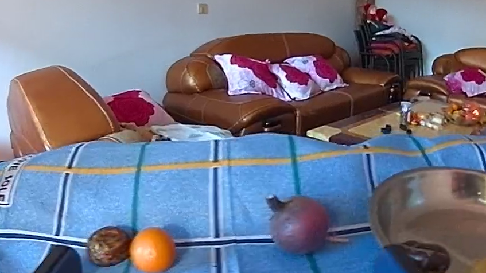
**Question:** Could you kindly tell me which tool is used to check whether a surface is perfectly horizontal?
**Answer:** A spirit level

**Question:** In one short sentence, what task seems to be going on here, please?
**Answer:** The gripper seems to be getting ready to handle the round produce on the cloth, perhaps to put it in the metal bowl.

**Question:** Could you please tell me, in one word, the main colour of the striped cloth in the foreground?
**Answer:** Blue

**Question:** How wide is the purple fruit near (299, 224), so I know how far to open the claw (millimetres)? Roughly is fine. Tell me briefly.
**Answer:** 50 mm

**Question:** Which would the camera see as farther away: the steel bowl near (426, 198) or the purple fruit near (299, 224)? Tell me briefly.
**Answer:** the steel bowl

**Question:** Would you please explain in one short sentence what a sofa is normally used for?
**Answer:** A sofa is normally used for sitting and relaxing on.

